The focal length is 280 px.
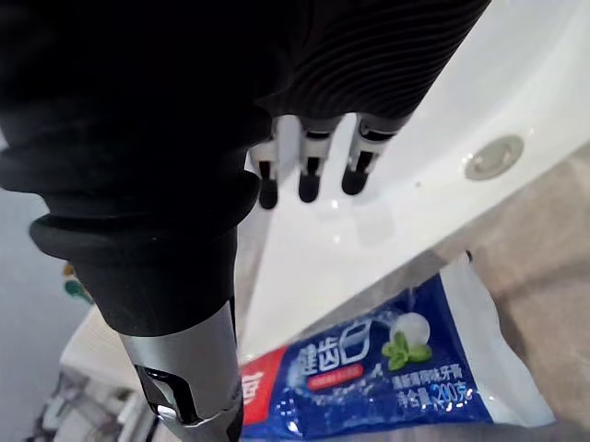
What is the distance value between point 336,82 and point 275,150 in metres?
0.069

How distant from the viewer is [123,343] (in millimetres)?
71

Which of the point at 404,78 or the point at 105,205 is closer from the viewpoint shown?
the point at 105,205

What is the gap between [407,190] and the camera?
0.360 m

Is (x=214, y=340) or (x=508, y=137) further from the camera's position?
(x=508, y=137)

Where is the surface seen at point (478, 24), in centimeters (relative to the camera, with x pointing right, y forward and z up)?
(19.3, 27.8, 20.9)

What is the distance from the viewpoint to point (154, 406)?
0.250ft

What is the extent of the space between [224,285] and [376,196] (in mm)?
350

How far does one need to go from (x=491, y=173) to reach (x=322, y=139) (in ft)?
0.812

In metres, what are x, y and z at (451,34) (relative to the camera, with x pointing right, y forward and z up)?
(0.039, 0.066, 0.047)

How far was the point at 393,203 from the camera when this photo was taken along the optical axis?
0.366m

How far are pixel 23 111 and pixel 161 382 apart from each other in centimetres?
6.5

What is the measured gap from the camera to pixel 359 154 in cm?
14.5

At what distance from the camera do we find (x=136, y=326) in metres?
0.065

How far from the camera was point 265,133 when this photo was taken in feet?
0.203

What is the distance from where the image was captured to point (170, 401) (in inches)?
2.87

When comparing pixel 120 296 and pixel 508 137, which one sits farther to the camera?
pixel 508 137
